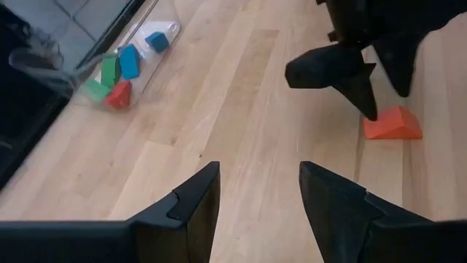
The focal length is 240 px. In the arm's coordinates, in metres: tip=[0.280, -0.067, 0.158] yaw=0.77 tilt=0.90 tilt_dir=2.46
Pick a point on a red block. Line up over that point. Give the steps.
Red block: pixel (117, 99)
Where the gripper would land: (270, 233)
Gap right in the picture ≈ -0.227 m
Gap up in the picture ≈ 0.204 m
Picture right, in the arm's axes = (cos(yaw), sin(yaw)) = (cos(0.77), sin(0.77)) = (0.718, 0.696)
Picture up, in the arm's axes = (-sin(yaw), cos(yaw)) = (-0.696, 0.718)
Move = gap right * picture right + gap up * picture up = -0.227 * (0.718, 0.696) + 0.204 * (-0.696, 0.718) = (-0.305, -0.012) m
Goal = tip + move = (0.280, -0.067) + (-0.305, -0.012) = (-0.025, -0.079) m
Distance to move = sqrt((-0.305)^2 + (-0.012)^2) = 0.305 m
Lined up to begin with (within 0.02 m)? 0.305 >= 0.02, so no
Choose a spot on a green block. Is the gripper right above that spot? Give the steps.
Green block: pixel (111, 63)
Where the gripper would land: (270, 233)
Gap right in the picture ≈ -0.266 m
Gap up in the picture ≈ 0.297 m
Picture right, in the arm's axes = (cos(yaw), sin(yaw)) = (cos(0.77), sin(0.77)) = (0.718, 0.696)
Picture up, in the arm's axes = (-sin(yaw), cos(yaw)) = (-0.696, 0.718)
Move = gap right * picture right + gap up * picture up = -0.266 * (0.718, 0.696) + 0.297 * (-0.696, 0.718) = (-0.398, 0.028) m
Goal = tip + move = (0.280, -0.067) + (-0.398, 0.028) = (-0.118, -0.039) m
Distance to move = sqrt((-0.398)^2 + 0.028^2) = 0.399 m
Lined up (within 0.02 m)? 0.399 >= 0.02, so no
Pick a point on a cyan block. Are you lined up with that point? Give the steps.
Cyan block: pixel (157, 41)
Where the gripper would land: (270, 233)
Gap right in the picture ≈ -0.181 m
Gap up in the picture ≈ 0.339 m
Picture right, in the arm's axes = (cos(yaw), sin(yaw)) = (cos(0.77), sin(0.77)) = (0.718, 0.696)
Picture up, in the arm's axes = (-sin(yaw), cos(yaw)) = (-0.696, 0.718)
Move = gap right * picture right + gap up * picture up = -0.181 * (0.718, 0.696) + 0.339 * (-0.696, 0.718) = (-0.366, 0.117) m
Goal = tip + move = (0.280, -0.067) + (-0.366, 0.117) = (-0.086, 0.050) m
Distance to move = sqrt((-0.366)^2 + 0.117^2) = 0.384 m
Lined up (within 0.02 m)? 0.384 >= 0.02, so no
